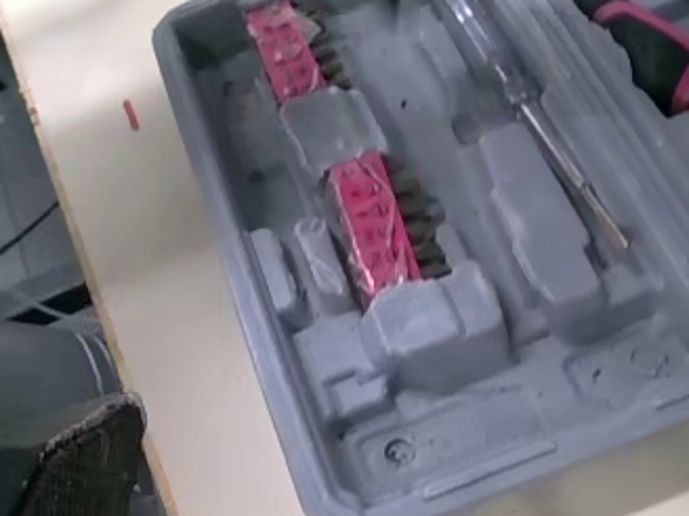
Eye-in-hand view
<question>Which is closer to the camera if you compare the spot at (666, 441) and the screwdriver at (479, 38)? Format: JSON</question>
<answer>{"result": "spot at (666, 441)"}</answer>
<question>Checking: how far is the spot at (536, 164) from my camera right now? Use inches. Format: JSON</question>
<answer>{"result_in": 9.6}</answer>
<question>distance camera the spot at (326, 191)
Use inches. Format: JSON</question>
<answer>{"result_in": 10.0}</answer>
